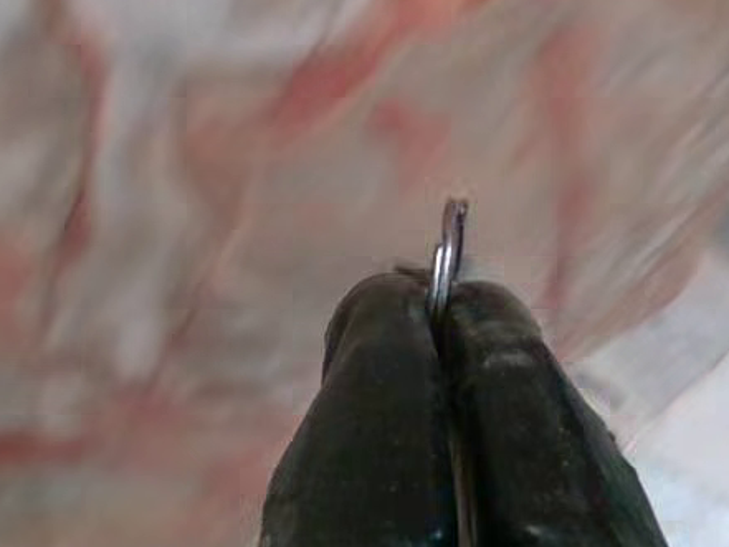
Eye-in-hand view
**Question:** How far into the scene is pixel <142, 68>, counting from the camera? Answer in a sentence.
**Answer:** The depth is 0.169 meters.

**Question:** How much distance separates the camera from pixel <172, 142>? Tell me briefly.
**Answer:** 0.189 meters or so.

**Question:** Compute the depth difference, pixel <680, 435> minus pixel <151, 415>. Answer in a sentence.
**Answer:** Pixel <680, 435> is 0.470 meters farther back.

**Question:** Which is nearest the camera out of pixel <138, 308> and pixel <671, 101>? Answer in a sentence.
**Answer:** Pretty sure it's pixel <138, 308>.

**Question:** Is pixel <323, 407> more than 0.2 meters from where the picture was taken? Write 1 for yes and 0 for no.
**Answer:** 0

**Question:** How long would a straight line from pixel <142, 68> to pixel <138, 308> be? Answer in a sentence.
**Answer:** The distance is about 0.092 meters.

